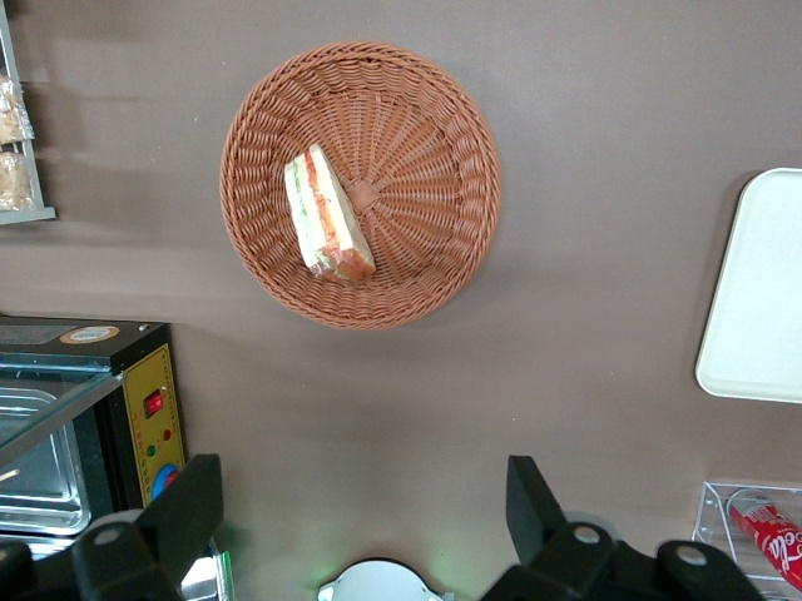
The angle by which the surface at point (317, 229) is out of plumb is 50°.
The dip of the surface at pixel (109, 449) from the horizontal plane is 22°.
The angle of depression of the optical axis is 73°.
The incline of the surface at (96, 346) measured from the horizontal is 90°.
